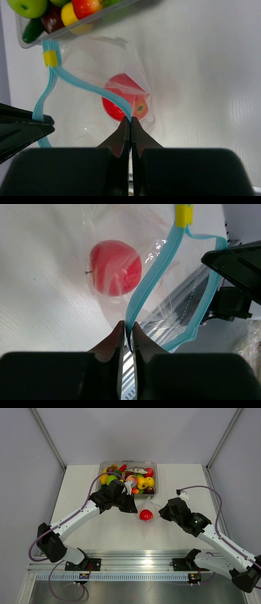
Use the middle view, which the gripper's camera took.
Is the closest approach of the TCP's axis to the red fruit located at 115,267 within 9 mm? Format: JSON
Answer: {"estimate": false}
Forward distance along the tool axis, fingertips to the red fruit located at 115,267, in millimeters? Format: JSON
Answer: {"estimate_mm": 93}
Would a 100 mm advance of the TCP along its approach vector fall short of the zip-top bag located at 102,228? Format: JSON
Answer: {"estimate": true}
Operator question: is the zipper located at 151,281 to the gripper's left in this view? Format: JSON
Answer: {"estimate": false}
